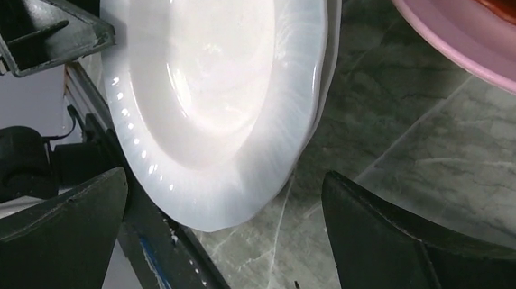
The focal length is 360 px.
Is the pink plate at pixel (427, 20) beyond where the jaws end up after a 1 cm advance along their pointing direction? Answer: Yes.
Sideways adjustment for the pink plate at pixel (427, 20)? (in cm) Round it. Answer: Right: 7 cm.
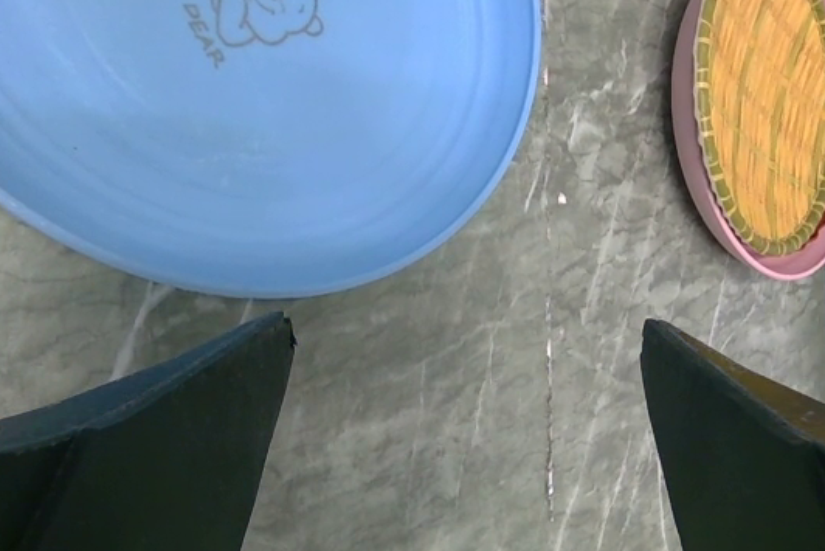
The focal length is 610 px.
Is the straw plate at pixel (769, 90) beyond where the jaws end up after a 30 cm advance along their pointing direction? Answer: No.
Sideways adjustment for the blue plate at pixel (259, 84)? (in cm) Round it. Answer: Left: 7 cm.
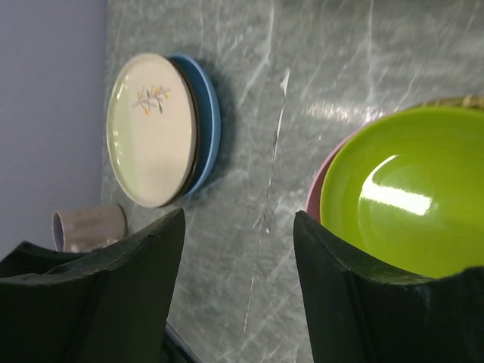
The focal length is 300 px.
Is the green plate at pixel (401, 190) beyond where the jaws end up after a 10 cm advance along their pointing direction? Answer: No.
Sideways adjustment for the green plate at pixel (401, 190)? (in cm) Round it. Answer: Right: 11 cm.
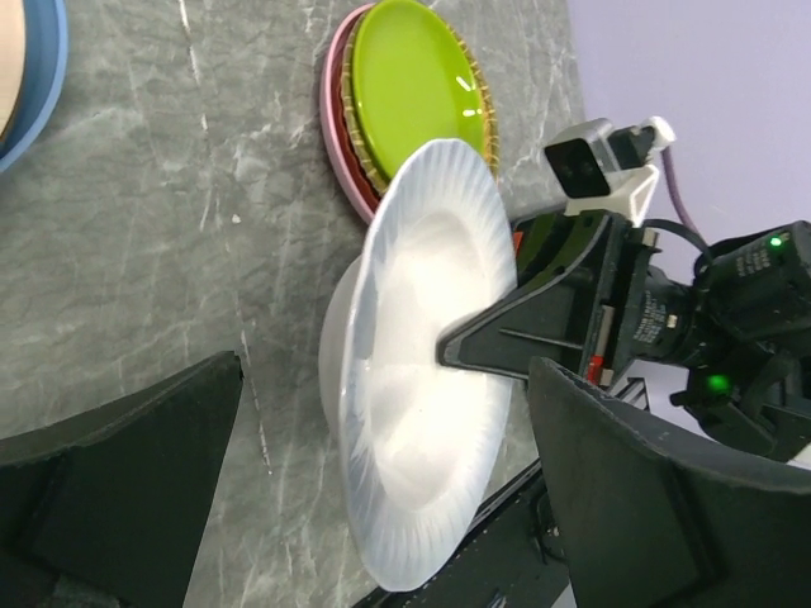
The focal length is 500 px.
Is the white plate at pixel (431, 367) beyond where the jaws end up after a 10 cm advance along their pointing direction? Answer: No.
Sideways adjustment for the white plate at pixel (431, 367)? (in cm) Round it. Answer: Right: 2 cm.
